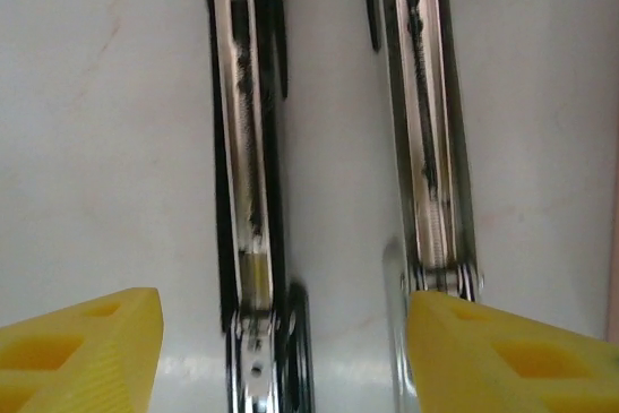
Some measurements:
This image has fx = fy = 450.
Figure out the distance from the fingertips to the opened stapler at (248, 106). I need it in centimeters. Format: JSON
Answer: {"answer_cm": 7.3}
